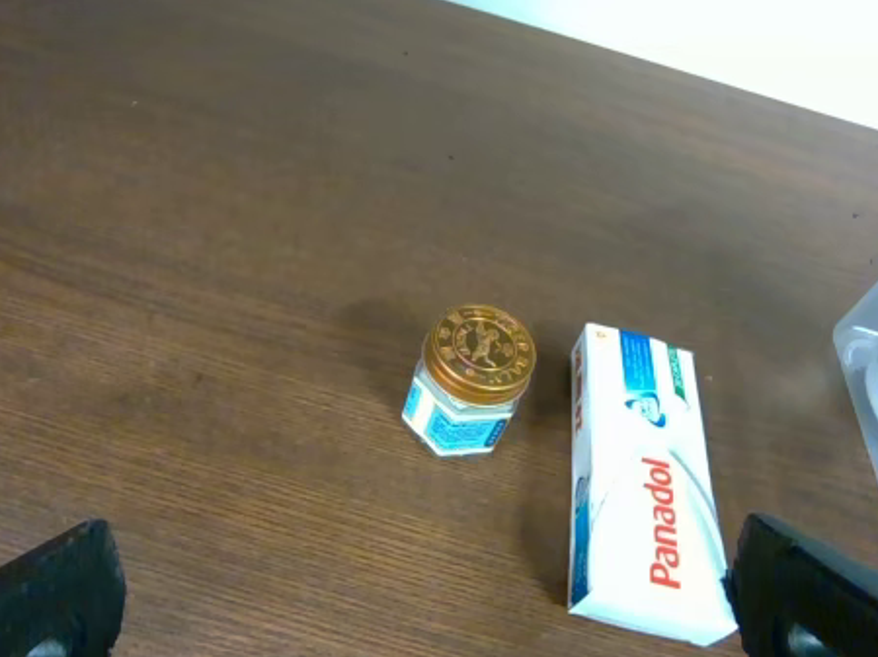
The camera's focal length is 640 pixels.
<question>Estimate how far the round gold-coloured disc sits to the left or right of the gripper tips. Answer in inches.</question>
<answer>right 0.7</answer>
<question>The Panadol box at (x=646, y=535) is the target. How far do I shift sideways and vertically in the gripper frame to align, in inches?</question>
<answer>right 2.9, down 3.4</answer>
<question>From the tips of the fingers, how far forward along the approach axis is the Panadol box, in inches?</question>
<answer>3.7</answer>
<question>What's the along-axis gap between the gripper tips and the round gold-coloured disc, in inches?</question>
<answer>5.1</answer>
